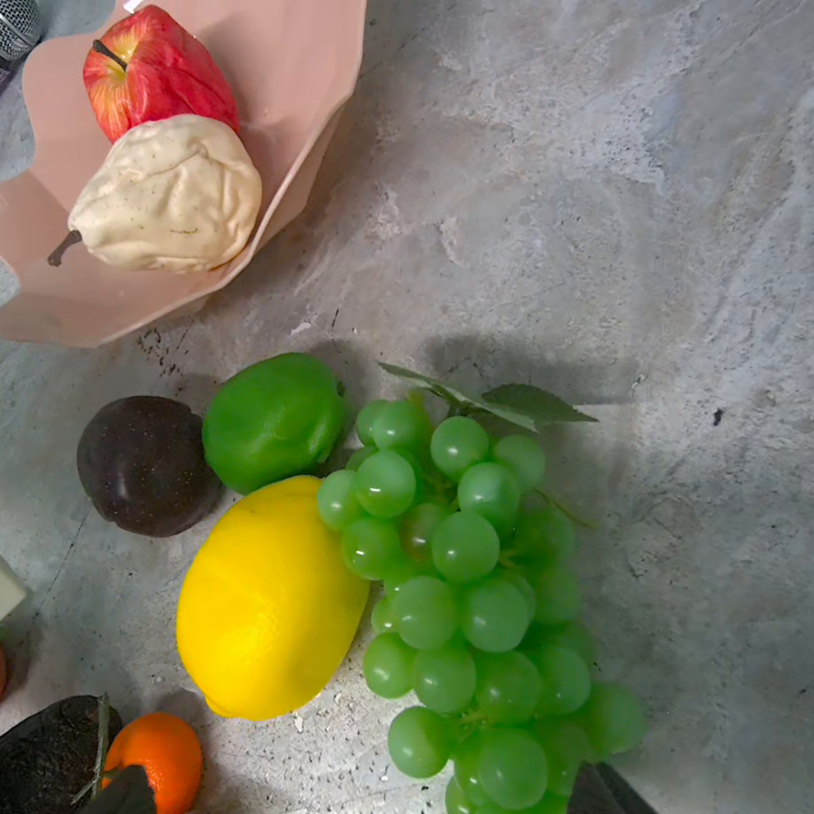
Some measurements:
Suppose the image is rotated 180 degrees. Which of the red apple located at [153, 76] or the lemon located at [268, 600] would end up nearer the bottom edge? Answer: The red apple.
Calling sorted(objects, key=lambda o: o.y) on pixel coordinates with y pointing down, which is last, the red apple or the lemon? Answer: The lemon.
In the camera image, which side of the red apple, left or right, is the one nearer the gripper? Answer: Right.
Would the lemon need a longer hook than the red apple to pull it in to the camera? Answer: No.
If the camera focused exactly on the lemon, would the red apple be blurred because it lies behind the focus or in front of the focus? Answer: Behind the focus.
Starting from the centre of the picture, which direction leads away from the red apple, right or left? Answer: Right.
